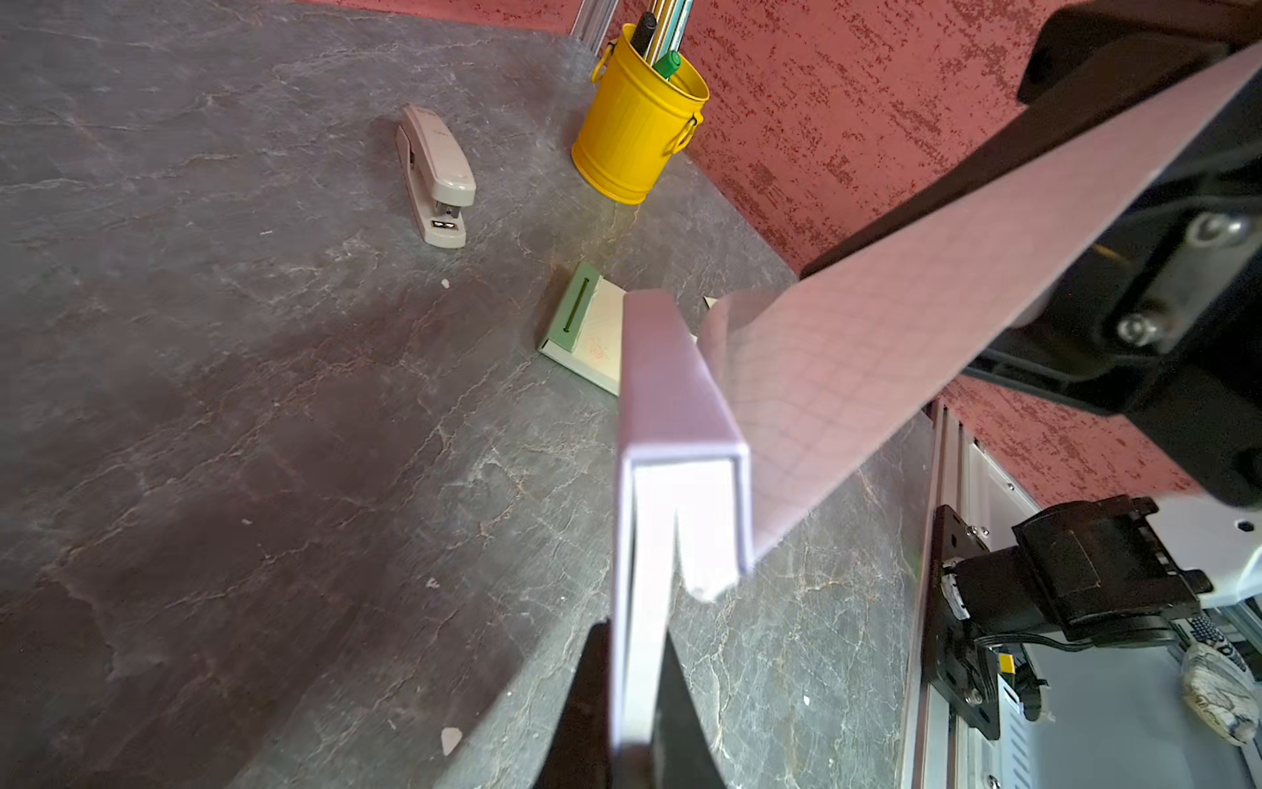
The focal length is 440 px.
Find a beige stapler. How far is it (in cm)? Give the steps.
Location: (431, 157)
Endpoints: (421, 109), (456, 247)
Apparent span = √((456 − 421)² + (247 − 109)²) = 142 px
Actual span ≈ 9.8 cm
Depth = focal length × actual span / apparent span = 440 × 9.8 / 142 = 30.4 cm
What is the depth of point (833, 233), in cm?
62.2
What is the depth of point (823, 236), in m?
0.631
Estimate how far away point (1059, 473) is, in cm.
59.7
